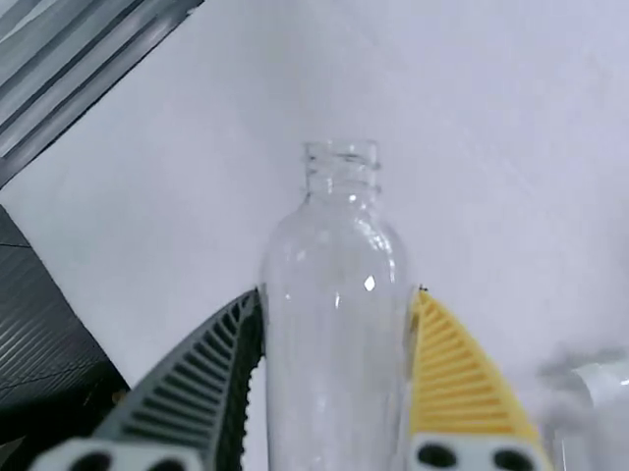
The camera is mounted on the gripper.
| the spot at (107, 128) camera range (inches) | 13.7 |
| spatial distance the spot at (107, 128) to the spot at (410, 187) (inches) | 9.3 |
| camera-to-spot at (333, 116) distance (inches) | 12.5 |
